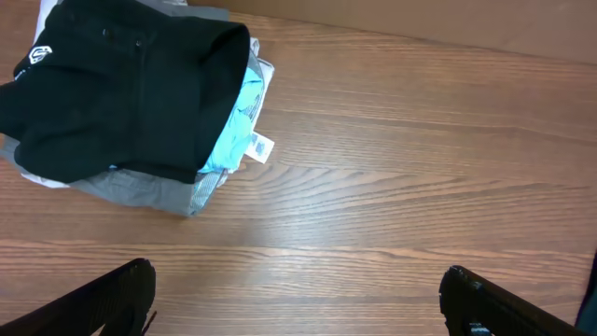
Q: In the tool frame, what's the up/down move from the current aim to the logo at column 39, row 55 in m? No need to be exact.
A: up: 0.04 meters
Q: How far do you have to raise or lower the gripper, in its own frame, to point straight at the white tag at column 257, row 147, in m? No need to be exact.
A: down: 0.10 meters
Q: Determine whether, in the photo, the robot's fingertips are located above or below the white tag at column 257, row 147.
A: below
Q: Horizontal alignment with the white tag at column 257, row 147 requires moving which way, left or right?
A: left
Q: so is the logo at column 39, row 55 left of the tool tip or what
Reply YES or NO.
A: YES
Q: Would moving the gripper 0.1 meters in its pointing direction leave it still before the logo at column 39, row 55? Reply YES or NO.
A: YES
